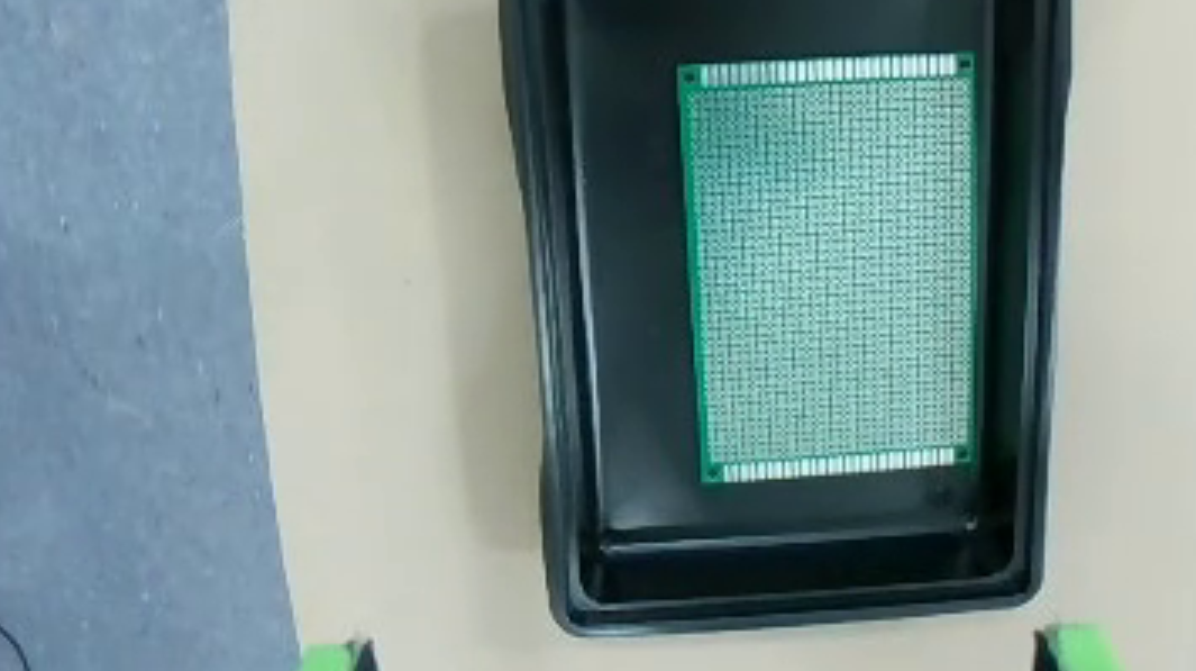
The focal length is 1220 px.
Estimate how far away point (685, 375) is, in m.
0.336
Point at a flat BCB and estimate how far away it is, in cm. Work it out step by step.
Location: (827, 271)
Opposite edges: (826, 59), (849, 473)
Size in pixels = sqrt((849 - 826)^2 + (473 - 59)^2) = 415 px
Actual size ≈ 11.8 cm
Depth = focal length * actual size / size in pixels = 1220 * 11.8 / 415 = 34.7 cm
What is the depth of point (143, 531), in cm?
128.0
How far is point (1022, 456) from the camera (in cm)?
31.9
